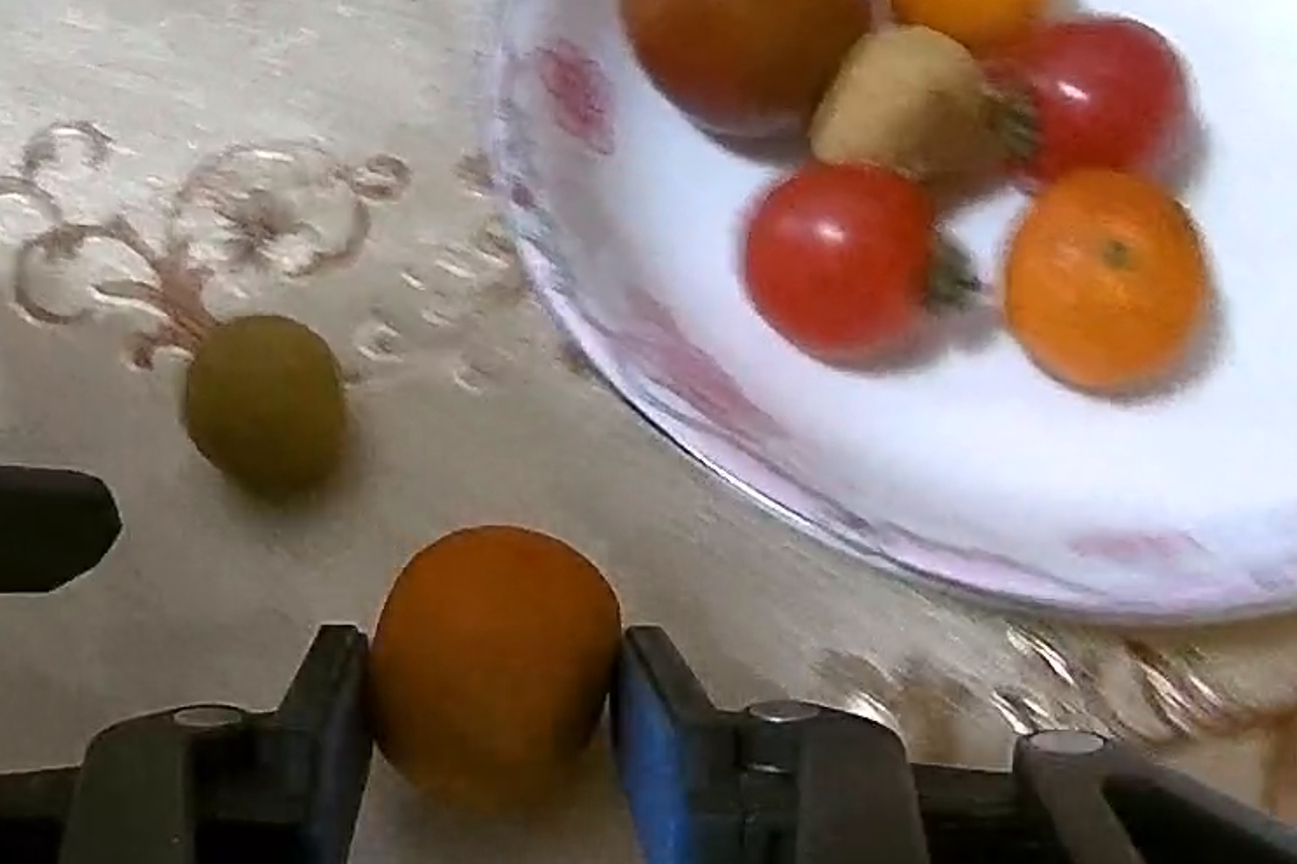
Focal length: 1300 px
1. The orange @ (x=493, y=662) is staying where it is; to get the small green fruit @ (x=266, y=404) there, must it go farther from the camera or closer to it?
closer
2. For the orange @ (x=493, y=662) to end up at the small green fruit @ (x=266, y=404), does it shift right or left?
left
3. In the frame, which way do you look from the small green fruit @ (x=266, y=404) to find the orange @ (x=493, y=662): down or up?
down
4. In terms of width, is the orange @ (x=493, y=662) smaller than 0.52 in?
no
5. width of the small green fruit @ (x=266, y=404) less than 2 in?
yes
